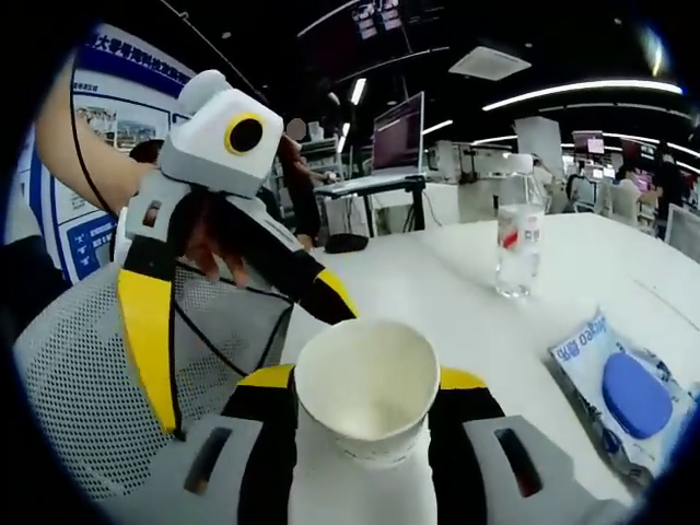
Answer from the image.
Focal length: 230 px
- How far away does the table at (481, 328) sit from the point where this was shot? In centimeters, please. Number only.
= 21.4
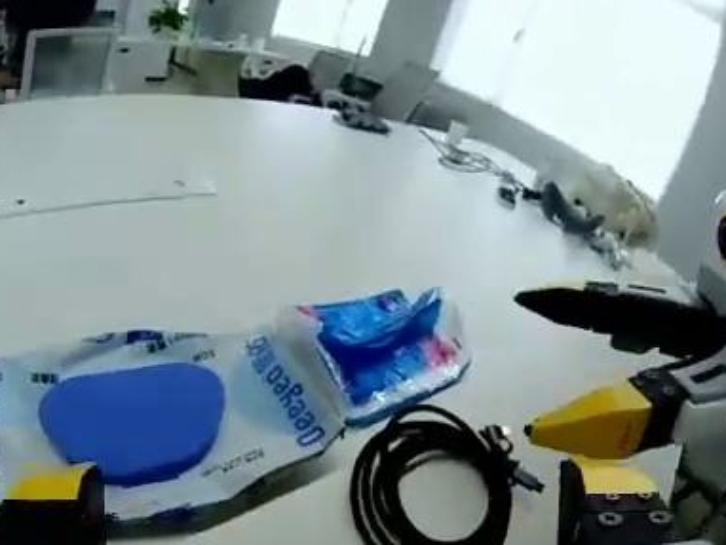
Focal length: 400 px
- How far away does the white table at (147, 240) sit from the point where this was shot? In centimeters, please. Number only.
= 33.4
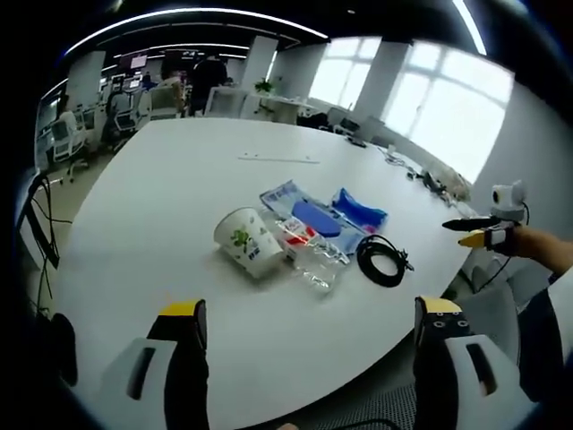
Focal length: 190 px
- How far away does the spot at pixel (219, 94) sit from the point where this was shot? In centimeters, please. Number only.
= 142.6
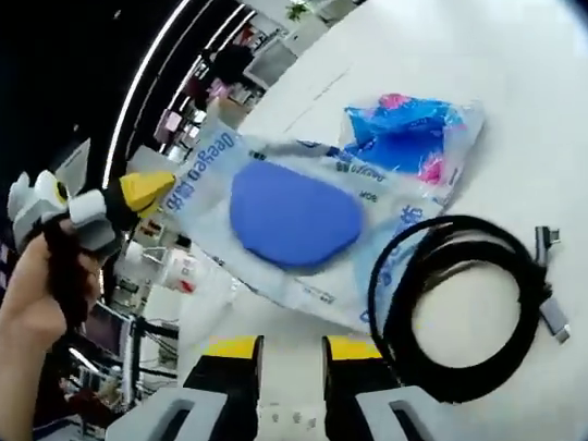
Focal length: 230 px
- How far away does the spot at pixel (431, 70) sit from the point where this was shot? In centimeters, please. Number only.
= 19.4
